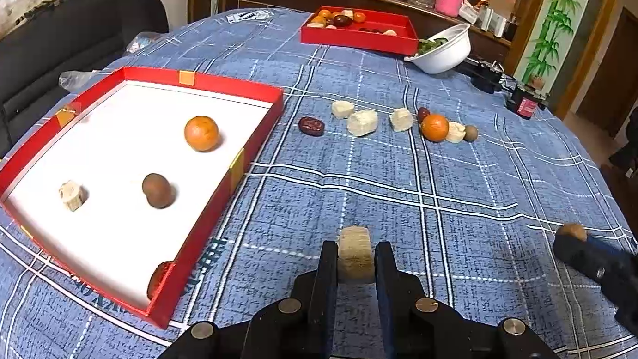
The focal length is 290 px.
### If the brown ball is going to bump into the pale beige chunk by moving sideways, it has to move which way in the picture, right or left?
right

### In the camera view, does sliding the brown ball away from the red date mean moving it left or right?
left

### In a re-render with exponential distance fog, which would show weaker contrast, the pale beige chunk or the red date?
the red date

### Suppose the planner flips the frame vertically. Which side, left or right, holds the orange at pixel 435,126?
right

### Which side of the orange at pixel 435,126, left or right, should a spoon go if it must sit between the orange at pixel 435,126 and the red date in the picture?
left

